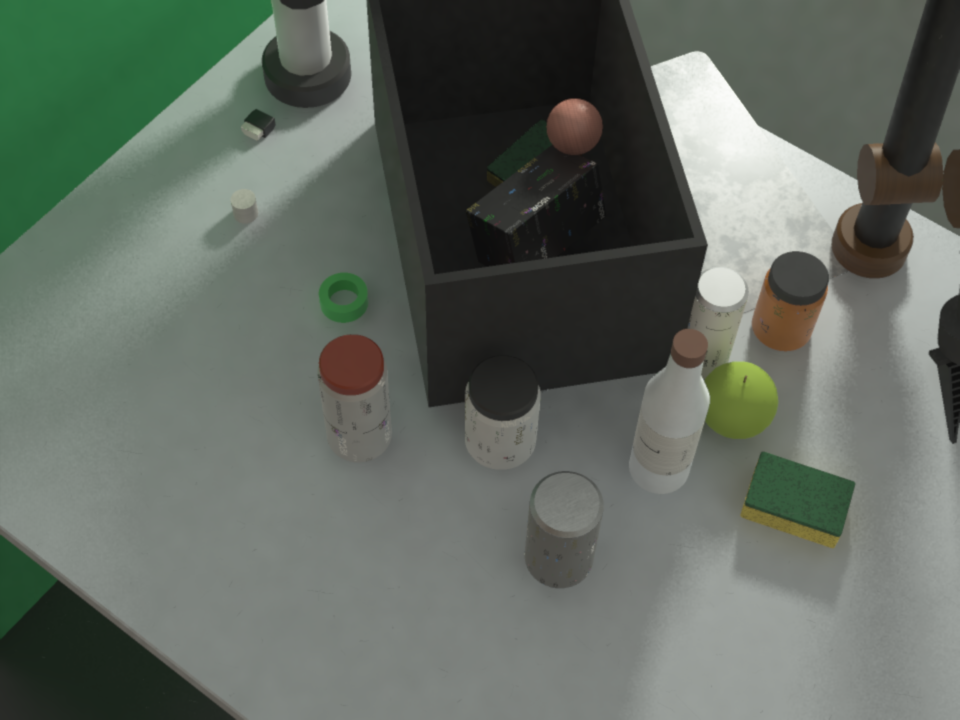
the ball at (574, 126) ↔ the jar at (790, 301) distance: 0.3m
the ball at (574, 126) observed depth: 1.5m
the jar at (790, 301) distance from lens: 1.5m
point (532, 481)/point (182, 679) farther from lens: point (182, 679)
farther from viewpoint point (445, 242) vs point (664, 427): point (445, 242)
